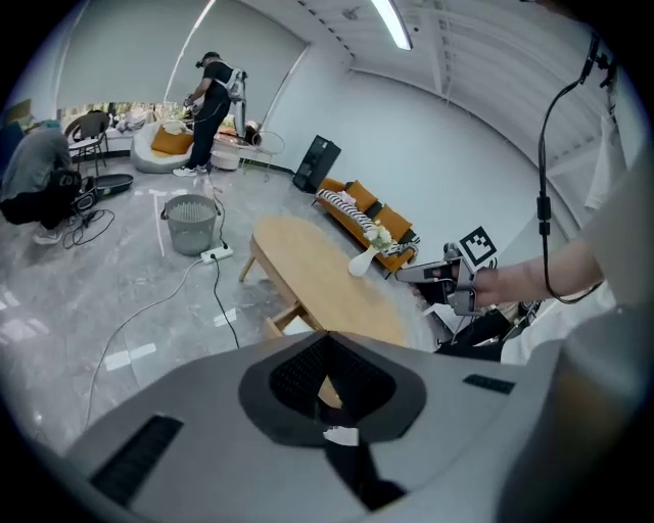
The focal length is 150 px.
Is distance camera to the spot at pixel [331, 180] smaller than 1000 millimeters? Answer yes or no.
No.
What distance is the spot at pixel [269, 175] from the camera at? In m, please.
Estimated at 2.671 meters.
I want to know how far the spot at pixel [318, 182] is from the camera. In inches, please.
115.9 inches or so.
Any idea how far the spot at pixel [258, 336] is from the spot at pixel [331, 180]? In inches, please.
They're about 91.1 inches apart.
